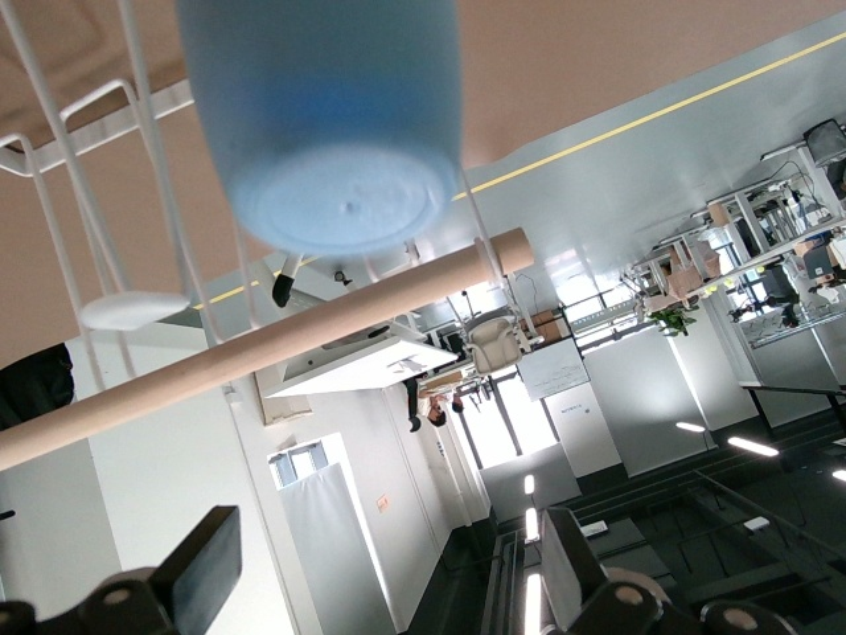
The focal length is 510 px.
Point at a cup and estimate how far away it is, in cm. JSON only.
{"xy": [332, 132], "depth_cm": 12.7}
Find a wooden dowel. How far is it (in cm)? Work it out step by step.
Location: (266, 359)
Endpoints: (233, 339), (246, 373)
Apparent span = √((246 − 233)² + (373 − 339)²) = 36 px
Physical span ≈ 1.3 cm
Depth = focal length × physical span / apparent span = 510 × 1.3 / 36 = 18.4 cm
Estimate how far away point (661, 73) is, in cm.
46.4
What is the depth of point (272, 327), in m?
0.187
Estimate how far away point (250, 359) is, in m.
0.183
